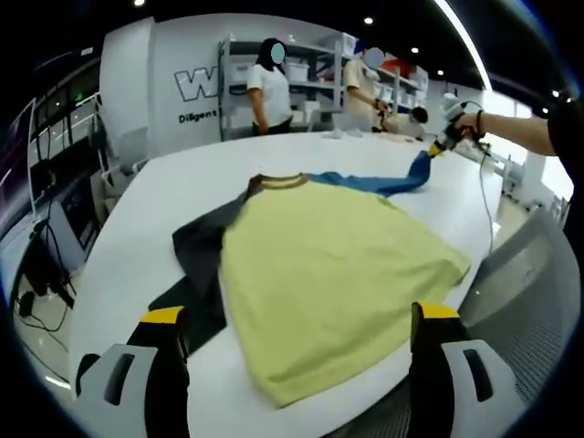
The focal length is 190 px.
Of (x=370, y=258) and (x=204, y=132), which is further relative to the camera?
(x=204, y=132)

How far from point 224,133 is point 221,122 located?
349 millimetres

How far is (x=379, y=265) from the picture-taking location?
0.774 ft

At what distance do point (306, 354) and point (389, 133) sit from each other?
183.8 centimetres

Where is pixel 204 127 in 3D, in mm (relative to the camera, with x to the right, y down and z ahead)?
(-1234, -1232, 2196)

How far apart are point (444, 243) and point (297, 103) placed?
297.7 centimetres

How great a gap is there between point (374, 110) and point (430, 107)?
13.128ft

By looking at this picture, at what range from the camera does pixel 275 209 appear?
35.8cm

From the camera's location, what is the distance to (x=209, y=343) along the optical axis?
5.84 inches

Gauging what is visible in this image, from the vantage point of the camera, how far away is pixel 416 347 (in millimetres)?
62

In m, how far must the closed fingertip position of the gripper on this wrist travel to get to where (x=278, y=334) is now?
0.072

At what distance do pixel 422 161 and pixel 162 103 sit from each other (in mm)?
2759

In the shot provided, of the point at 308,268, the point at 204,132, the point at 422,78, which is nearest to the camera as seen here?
the point at 308,268

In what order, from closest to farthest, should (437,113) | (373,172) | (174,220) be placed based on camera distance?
(174,220), (373,172), (437,113)

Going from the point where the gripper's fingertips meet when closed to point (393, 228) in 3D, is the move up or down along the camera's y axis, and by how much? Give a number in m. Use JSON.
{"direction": "up", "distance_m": 0.033}

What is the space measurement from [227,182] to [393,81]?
4.062 metres

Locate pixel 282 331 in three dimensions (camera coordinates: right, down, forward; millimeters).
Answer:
(-14, 109, 164)

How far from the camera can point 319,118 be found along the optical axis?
6.243ft

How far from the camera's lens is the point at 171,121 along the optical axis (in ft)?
6.248

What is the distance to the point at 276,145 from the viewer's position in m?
0.849

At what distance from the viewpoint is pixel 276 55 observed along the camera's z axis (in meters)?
1.264

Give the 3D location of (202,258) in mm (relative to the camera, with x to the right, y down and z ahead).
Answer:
(-128, 54, 238)

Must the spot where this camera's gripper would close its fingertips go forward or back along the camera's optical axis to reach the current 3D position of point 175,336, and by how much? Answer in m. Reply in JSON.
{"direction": "back", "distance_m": 0.061}

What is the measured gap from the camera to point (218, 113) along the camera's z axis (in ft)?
7.215

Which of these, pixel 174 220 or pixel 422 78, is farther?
pixel 422 78

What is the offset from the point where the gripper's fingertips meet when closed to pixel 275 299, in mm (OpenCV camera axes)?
(-21, 37, 73)
